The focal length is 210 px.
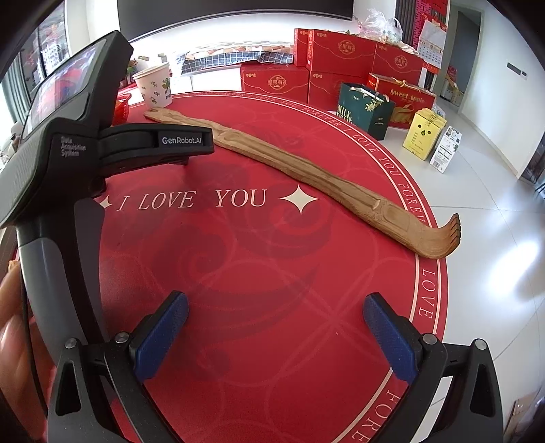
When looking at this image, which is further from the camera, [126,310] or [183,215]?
[183,215]

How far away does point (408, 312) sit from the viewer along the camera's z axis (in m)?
0.111

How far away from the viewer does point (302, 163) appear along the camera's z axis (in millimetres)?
183

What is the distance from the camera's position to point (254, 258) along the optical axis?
137 mm

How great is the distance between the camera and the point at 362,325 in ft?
0.359

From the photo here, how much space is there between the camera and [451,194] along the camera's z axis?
835mm

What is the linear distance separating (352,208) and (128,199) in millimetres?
211

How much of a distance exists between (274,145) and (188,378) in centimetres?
22.1

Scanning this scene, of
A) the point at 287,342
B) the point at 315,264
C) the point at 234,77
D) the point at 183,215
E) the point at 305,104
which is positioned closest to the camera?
the point at 287,342

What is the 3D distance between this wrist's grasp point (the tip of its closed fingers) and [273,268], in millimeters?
14

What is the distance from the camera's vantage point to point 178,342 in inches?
4.12

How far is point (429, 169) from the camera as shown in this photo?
941 millimetres

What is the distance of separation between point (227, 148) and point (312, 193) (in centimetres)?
10.5

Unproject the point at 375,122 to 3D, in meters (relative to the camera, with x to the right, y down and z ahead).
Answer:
(0.535, -0.585, 0.914)

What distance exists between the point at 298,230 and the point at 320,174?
0.191 feet

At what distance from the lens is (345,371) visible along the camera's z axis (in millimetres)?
94

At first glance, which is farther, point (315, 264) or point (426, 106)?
point (426, 106)

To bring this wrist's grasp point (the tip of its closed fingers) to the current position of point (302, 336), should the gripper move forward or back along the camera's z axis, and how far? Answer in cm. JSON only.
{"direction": "back", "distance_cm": 2.1}

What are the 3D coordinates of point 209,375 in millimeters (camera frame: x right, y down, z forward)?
(-36, 80, 95)

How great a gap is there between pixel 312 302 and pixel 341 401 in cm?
6.4

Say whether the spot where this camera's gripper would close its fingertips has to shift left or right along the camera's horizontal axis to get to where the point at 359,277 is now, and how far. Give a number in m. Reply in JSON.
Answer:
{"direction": "right", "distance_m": 0.055}

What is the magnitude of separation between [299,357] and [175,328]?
0.228 feet

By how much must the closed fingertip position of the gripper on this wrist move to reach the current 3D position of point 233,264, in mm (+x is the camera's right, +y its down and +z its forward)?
(-28, -16, 6)

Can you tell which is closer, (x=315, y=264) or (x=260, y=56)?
(x=315, y=264)

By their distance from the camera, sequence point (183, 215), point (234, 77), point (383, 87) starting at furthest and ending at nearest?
point (234, 77) > point (383, 87) > point (183, 215)

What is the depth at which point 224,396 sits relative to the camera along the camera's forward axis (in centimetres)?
8.7

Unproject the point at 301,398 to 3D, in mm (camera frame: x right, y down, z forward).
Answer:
(15, 89, 87)
